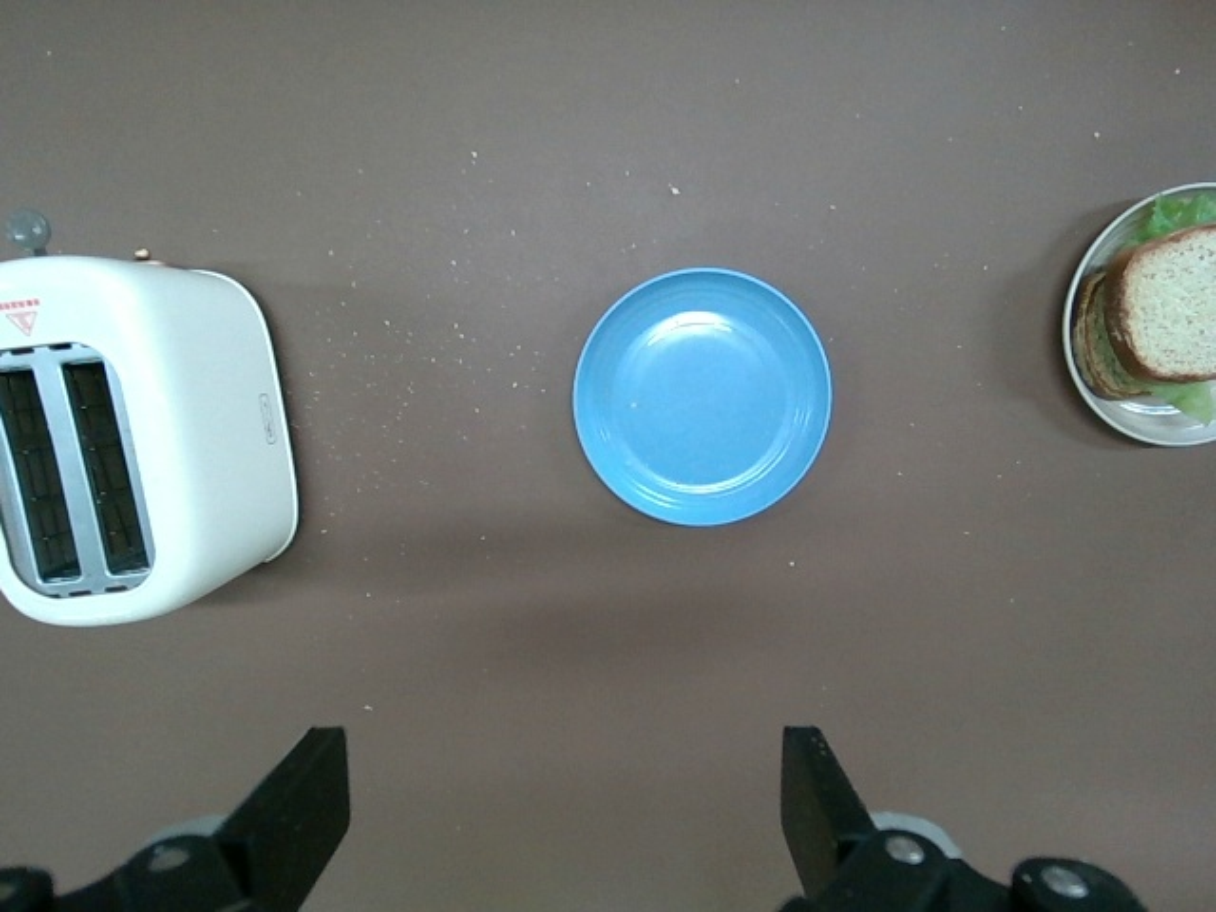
Question: the blue plate, width
Roughly is fine.
Answer: 197 mm.

Question: how far away is the bread slice at (1163, 280) from the camera in this shot
Roughly is fine.
Answer: 516 mm.

Question: Please give distance of the white toaster at (149, 475) from the blue plate at (703, 379). Roughly is fine.
Answer: 382 mm.

Question: How far off is the white toaster from whoever took this picture? Roughly is fine.
Answer: 429 mm.

